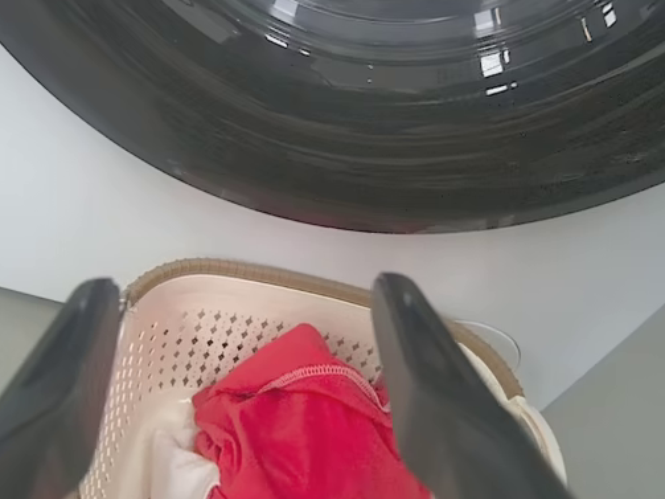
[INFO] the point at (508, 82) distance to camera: 34.2 cm
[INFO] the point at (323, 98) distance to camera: 34.8 cm
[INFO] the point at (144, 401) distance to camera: 51.3 cm
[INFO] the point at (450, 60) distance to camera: 35.1 cm
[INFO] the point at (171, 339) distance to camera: 49.9 cm
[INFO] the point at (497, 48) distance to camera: 34.6 cm
